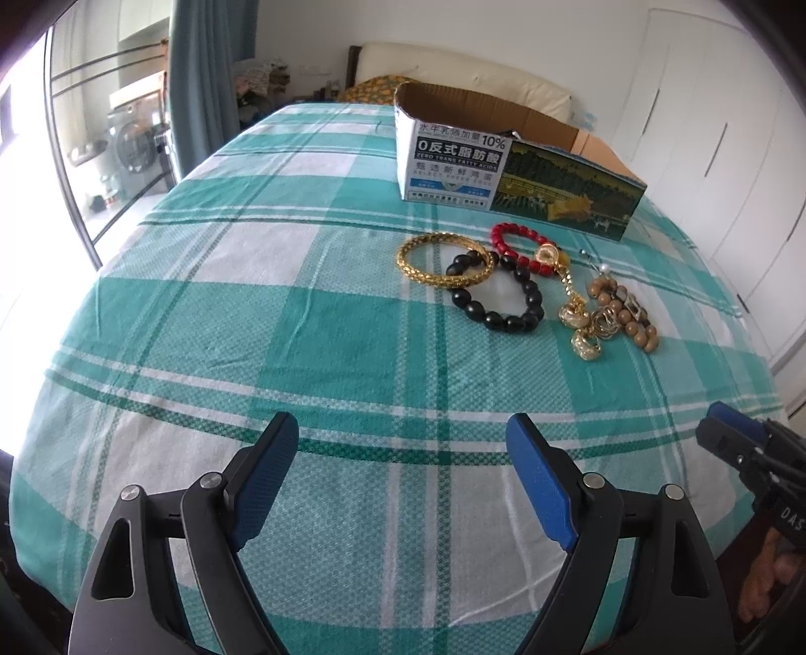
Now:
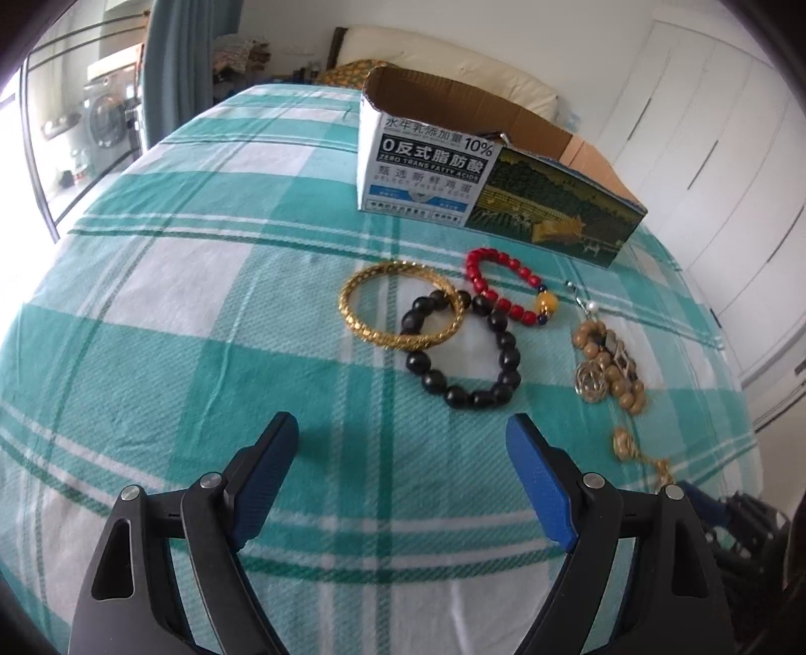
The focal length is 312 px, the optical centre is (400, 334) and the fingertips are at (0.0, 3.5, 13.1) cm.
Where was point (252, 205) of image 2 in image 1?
[313, 198]
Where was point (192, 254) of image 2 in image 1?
[269, 233]
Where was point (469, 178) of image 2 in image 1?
[489, 168]
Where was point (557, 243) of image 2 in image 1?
[570, 220]
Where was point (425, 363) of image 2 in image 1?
[467, 297]
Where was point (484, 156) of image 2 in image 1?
[499, 149]
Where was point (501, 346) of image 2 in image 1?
[526, 291]
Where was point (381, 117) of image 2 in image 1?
[415, 123]
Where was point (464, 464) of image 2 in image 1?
[504, 371]
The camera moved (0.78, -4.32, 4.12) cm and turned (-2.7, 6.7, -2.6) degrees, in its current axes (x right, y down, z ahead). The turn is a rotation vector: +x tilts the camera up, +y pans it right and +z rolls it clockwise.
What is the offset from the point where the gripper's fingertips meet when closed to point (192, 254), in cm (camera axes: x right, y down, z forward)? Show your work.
Same point in image 1: (269, 233)
Lens distortion: large, but it mostly cancels out here
Without the rotation = (269, 233) rotated by (2.7, -6.7, 2.6) degrees = (226, 203)
Parallax in y = 203 - 254 = -51 px
Pixels from centre = 203 - 334 = -131 px
Depth = (focal length · move down - pixels from centre · move ahead) / parallax = (312 · (-4.32) - (-131) · 4.12) / (-51) = (-1347.84 - (-539.72)) / (-51) = -808.12 / (-51) = 15.8 cm
Right of the camera ≈ -12.9 cm
Down from the camera ≈ -5.0 cm
Offset = (right, down, depth) - fingertips = (-12.9, -5.0, 15.8) - (0.0, 3.5, 13.1) = (-12.9, -8.5, 2.7) cm
Between the fingers? no
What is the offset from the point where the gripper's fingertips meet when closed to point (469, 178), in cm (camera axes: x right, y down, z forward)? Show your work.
Same point in image 1: (489, 168)
Lens distortion: too large to triangulate
Depth ≈ 20.2 cm
Right of the camera ≈ 5.0 cm
Down from the camera ≈ -11.3 cm
Offset = (right, down, depth) - fingertips = (5.0, -11.3, 20.2) - (0.0, 3.5, 13.1) = (5.0, -14.8, 7.1) cm
Between the fingers? no
